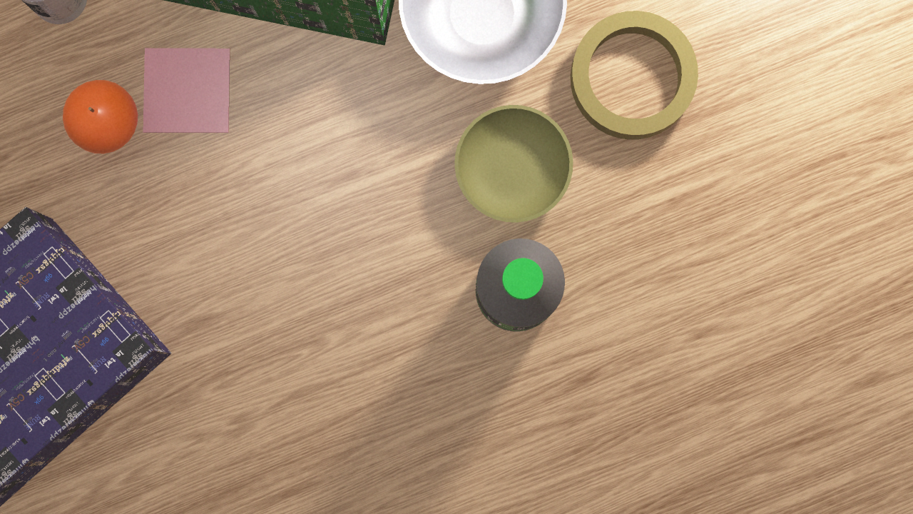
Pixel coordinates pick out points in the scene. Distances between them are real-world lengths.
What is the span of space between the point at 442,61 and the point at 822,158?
1.064ft

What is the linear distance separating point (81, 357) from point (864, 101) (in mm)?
666

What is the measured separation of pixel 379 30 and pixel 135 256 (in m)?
0.27

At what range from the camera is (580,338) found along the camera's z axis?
1.33 metres

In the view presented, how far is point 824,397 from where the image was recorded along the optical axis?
1329 mm

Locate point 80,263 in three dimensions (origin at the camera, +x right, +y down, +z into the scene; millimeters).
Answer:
(-296, 5, 1281)

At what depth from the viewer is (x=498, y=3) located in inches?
53.28

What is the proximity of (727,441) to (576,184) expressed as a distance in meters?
0.24

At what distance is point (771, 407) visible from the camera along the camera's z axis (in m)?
1.33

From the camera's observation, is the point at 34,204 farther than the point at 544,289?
Yes

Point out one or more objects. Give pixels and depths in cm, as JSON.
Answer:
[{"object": "tile", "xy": [186, 91], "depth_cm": 134.9}]

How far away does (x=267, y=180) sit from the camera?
134.5cm

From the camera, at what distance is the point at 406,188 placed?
1344 millimetres

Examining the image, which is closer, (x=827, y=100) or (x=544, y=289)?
(x=544, y=289)

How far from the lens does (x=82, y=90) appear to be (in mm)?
1302

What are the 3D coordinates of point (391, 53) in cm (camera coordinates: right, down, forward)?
(-5.4, -16.9, 135.4)

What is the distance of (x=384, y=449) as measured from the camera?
1.32m
